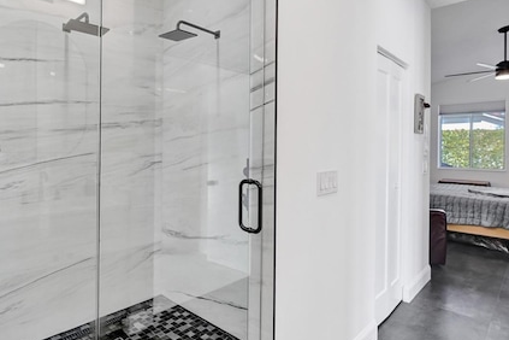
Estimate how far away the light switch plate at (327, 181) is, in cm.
185.9
